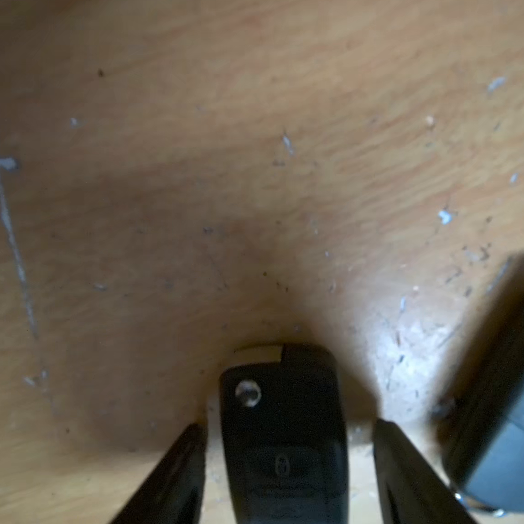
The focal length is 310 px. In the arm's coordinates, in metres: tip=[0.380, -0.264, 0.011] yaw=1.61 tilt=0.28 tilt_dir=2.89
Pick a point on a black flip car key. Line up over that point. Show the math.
Black flip car key: pixel (283, 440)
Spot straight below the gripper: (285, 436)
Error right in the picture ≈ -0.002 m
Error up in the picture ≈ 0.015 m
Picture right, in the arm's axes = (cos(yaw), sin(yaw)) = (cos(1.61), sin(1.61)) = (-0.039, 0.999)
Picture up, in the arm's axes = (-sin(yaw), cos(yaw)) = (-0.999, -0.039)
Move = error right * picture right + error up * picture up = -0.002 * (-0.039, 0.999) + 0.015 * (-0.999, -0.039) = (-0.015, -0.003) m
New position = tip + move = (0.380, -0.264) + (-0.015, -0.003) = (0.365, -0.267) m
Distance to move = sqrt((-0.015)^2 + (-0.003)^2) = 0.015 m
Already lined up (within 0.02 m)? 0.015 < 0.02, so yes
